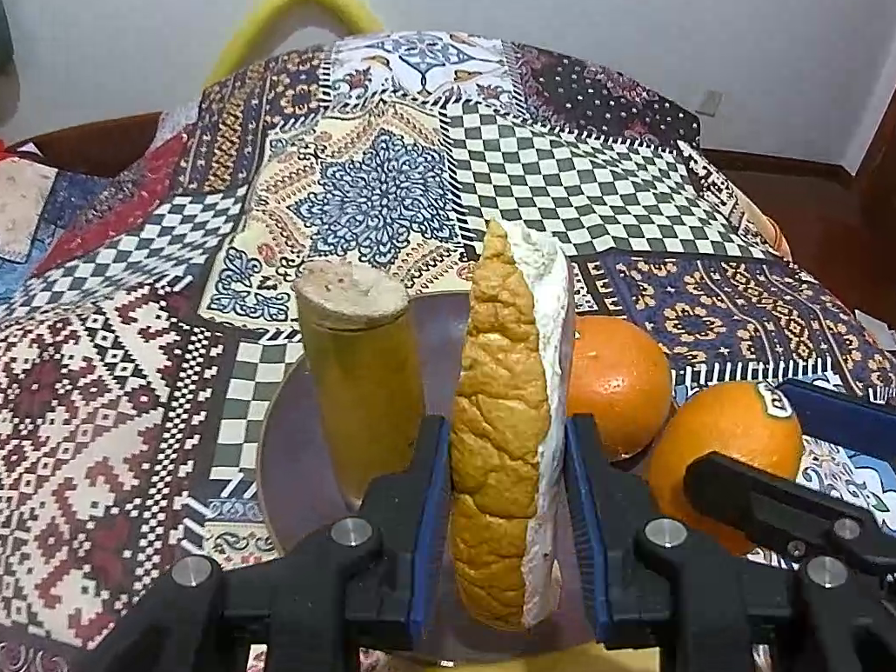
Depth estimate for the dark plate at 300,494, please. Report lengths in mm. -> 197
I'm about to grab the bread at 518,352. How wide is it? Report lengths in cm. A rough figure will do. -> 2
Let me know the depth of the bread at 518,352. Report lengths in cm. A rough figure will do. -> 11
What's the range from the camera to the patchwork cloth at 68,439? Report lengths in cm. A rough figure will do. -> 18
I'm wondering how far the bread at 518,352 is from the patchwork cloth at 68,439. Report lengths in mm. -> 226
